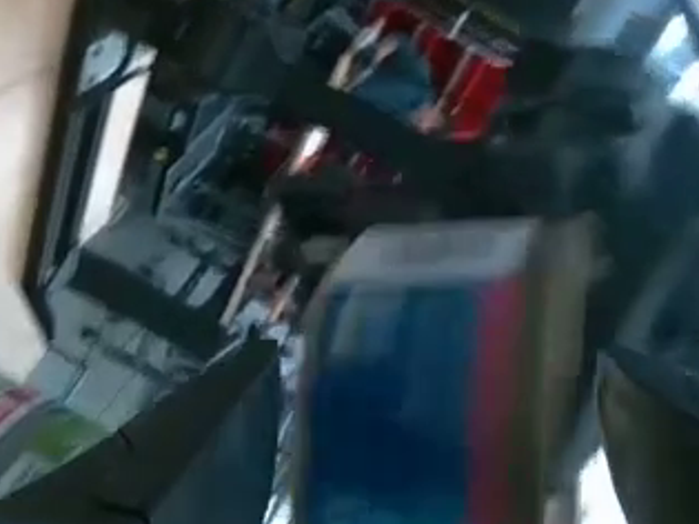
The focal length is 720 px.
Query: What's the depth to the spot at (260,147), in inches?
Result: 161.2 inches
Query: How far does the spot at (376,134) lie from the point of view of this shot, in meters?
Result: 0.571 meters
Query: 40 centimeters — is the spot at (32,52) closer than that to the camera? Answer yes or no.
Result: no
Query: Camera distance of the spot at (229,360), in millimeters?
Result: 96 millimeters
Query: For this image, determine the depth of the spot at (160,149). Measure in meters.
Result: 2.383 meters
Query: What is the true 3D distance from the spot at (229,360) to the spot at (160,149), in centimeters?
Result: 239.7 centimeters
